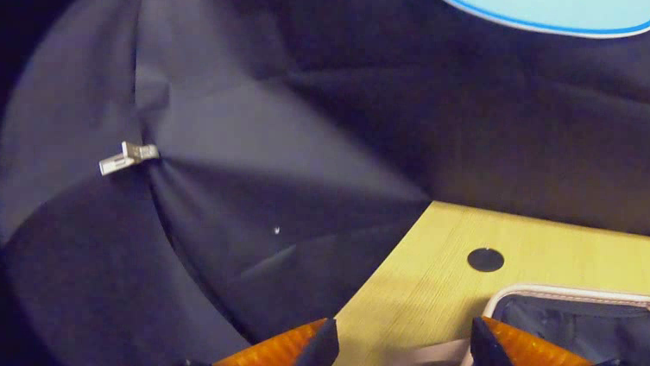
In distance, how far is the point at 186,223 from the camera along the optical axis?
40.6cm

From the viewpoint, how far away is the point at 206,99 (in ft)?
1.10

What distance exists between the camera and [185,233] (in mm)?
405

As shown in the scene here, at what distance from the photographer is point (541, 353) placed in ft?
0.21

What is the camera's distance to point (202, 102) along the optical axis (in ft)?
1.11

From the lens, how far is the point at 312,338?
4.34 inches

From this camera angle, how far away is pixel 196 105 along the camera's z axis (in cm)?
34.2

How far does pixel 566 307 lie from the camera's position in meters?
0.12
